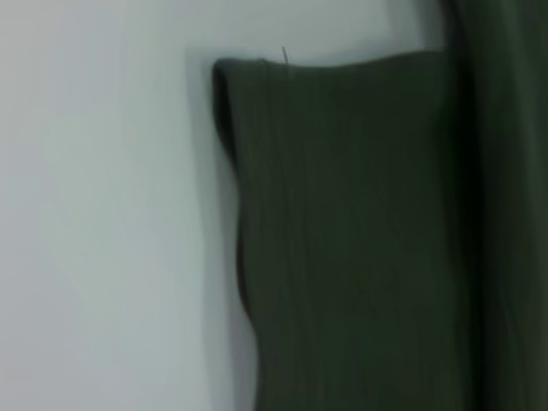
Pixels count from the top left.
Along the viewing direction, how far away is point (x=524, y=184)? The camera is 25.2 cm from point (x=524, y=184).
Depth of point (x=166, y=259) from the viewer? About 19.9 cm.
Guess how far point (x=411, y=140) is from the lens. Depth: 24.6 cm.
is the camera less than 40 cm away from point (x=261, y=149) yep
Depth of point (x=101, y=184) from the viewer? The camera is 19.6 cm from point (x=101, y=184).
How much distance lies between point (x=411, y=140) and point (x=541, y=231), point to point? That's roughly 4.5 cm.
